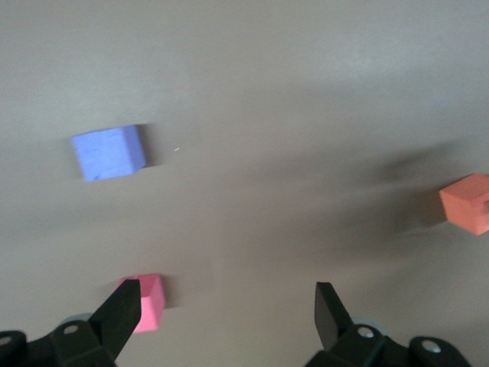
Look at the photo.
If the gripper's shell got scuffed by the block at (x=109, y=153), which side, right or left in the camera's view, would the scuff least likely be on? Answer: Right
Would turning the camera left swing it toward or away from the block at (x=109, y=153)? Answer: Toward
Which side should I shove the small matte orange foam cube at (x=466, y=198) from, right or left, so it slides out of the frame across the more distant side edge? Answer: Right
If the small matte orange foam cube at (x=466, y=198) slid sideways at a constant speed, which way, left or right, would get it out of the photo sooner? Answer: Right
